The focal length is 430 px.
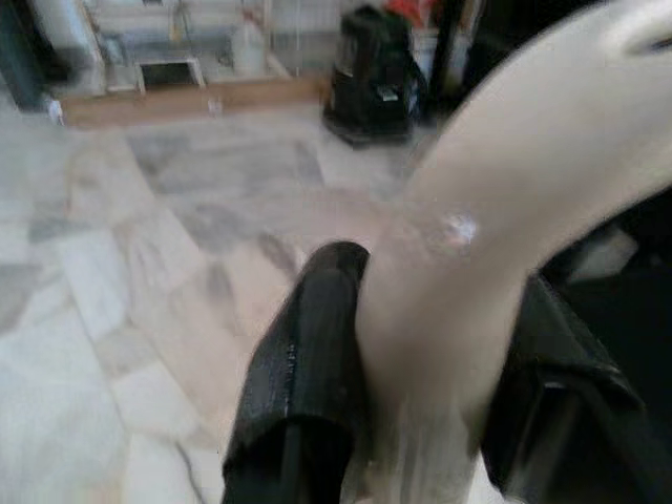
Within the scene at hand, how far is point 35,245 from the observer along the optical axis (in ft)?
3.56

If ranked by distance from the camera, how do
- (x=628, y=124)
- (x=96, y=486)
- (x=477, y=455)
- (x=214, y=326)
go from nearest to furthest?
(x=628, y=124)
(x=477, y=455)
(x=96, y=486)
(x=214, y=326)

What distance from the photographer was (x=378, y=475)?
68 millimetres

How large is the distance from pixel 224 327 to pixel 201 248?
26.4cm

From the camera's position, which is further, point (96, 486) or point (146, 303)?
point (146, 303)

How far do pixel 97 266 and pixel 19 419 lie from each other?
14.82 inches

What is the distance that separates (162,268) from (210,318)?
0.21m

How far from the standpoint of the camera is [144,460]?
0.75 metres

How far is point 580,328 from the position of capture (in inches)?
2.41

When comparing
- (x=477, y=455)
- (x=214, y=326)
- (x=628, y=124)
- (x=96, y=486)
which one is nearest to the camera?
(x=628, y=124)

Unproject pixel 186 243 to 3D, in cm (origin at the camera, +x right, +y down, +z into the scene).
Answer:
(-39.6, -1.0, 112.6)

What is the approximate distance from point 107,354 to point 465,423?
0.98m

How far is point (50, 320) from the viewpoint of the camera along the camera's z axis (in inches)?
36.56

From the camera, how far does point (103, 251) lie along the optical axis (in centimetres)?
108.4

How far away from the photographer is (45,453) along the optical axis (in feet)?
2.46

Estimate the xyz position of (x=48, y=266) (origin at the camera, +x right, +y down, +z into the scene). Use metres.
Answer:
(-0.702, 0.047, 1.038)

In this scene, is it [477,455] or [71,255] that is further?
[71,255]

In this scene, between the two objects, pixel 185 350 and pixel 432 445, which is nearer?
pixel 432 445

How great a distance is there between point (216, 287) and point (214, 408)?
303mm

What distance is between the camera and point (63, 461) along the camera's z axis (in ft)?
2.44

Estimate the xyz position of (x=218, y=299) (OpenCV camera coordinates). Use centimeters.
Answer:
(-27.5, 12.4, 100.0)

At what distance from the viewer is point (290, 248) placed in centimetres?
113.8

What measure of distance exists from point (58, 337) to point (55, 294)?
0.417 feet
